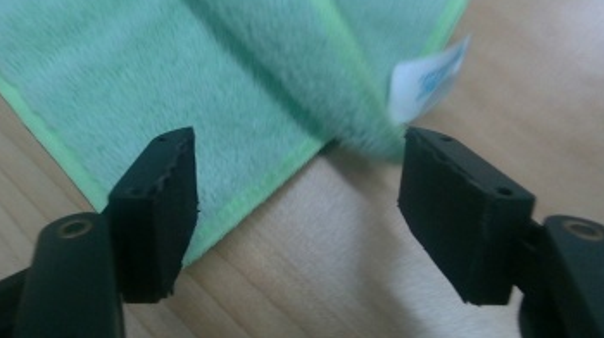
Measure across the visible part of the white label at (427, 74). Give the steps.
Actual size ≈ 1.4 cm
Opposite edges: (417, 59), (441, 95)
Size in pixels = sqrt((441 - 417)^2 + (95 - 59)^2) = 43 px
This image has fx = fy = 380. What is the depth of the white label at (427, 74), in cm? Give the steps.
Distance = focal length * actual size / size in pixels = 380 * 1.4 / 43 = 12.4 cm
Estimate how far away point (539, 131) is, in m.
0.132
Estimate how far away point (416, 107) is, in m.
0.121
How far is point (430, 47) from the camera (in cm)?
12.7
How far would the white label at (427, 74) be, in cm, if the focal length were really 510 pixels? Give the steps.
Distance = focal length * actual size / size in pixels = 510 * 1.4 / 43 = 16.6 cm
